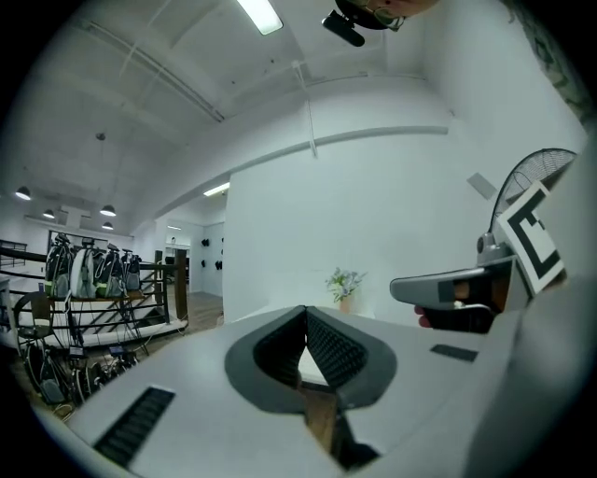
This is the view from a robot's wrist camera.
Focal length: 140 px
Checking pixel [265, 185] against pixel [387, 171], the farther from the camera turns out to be pixel [265, 185].
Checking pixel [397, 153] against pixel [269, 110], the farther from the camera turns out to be pixel [269, 110].
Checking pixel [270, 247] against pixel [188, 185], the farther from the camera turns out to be pixel [188, 185].
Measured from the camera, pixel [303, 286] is 1016 mm away.
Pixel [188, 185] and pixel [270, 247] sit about 1901 mm from each other.
